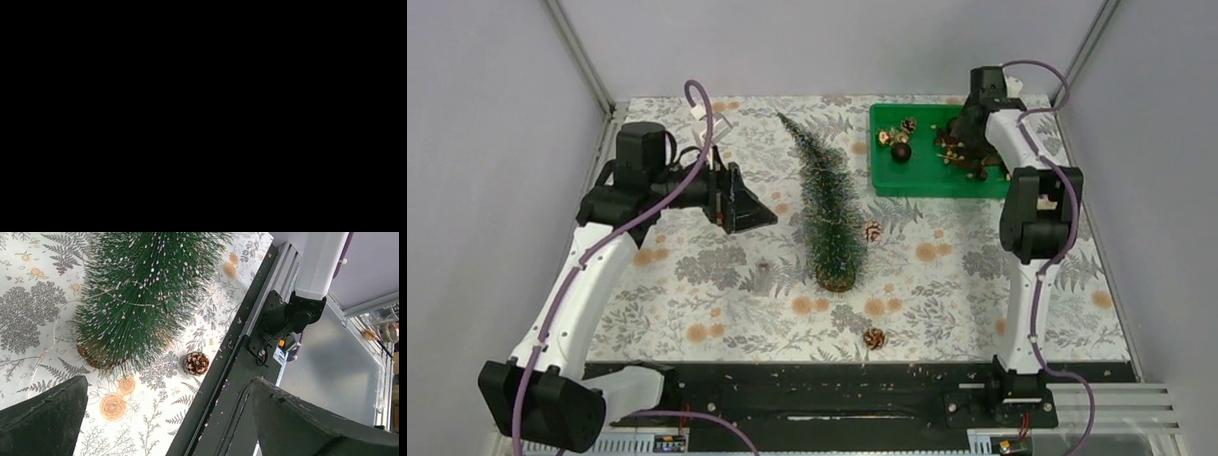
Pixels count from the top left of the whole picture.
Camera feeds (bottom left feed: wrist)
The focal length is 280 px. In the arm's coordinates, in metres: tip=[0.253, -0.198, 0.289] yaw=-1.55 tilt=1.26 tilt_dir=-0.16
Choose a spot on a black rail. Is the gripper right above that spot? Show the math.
Black rail: pixel (227, 410)
Going straight down, the gripper lands at: (64, 421)
Error right in the image ≈ 0.289 m
Error up in the image ≈ 0.038 m
Image right, in the arm's axes = (cos(yaw), sin(yaw)) = (cos(-1.55), sin(-1.55)) = (0.021, -1.000)
Image up, in the arm's axes = (-sin(yaw), cos(yaw)) = (1.000, 0.021)
Move = error right · image right + error up · image up = 0.289 · (0.021, -1.000) + 0.038 · (1.000, 0.021) = (0.044, -0.288) m
Goal = tip + move = (0.253, -0.198) + (0.044, -0.288) = (0.297, -0.486) m
Distance to move = √(0.044² + (-0.288)²) = 0.291 m
Lined up (within 0.02 m)? 0.291 ≥ 0.02, so no
